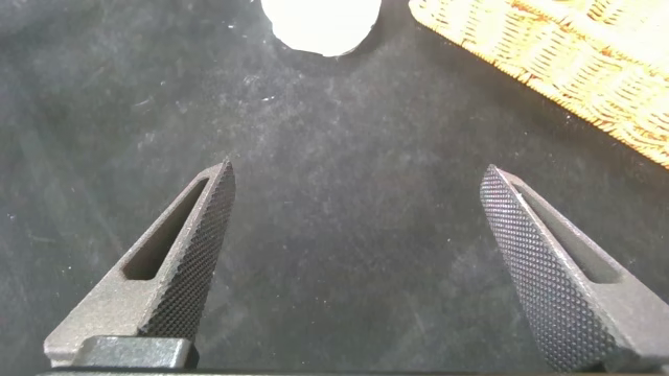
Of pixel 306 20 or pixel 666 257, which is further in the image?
pixel 306 20

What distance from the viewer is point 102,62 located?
1.127 feet

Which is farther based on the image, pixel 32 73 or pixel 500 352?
pixel 32 73

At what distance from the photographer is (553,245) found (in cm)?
8.7

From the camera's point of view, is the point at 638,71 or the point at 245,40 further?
the point at 245,40

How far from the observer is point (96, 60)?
1.132 feet

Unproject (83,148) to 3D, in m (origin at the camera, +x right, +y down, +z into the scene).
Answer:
(-0.227, -0.039, 0.307)

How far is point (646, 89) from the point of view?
205 mm

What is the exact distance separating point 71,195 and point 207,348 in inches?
7.23

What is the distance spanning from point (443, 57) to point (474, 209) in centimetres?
13.6

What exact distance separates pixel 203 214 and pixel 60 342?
0.043 meters

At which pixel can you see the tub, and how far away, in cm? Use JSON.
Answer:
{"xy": [318, 24], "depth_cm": 30.1}

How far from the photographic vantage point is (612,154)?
24.0 cm

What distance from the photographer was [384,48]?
301mm

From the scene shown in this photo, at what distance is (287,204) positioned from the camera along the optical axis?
0.262 meters

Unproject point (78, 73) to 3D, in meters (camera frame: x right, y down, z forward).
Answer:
(-0.257, -0.120, 0.341)

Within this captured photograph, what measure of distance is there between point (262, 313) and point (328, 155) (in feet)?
0.421

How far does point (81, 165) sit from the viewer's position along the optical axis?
0.987 ft
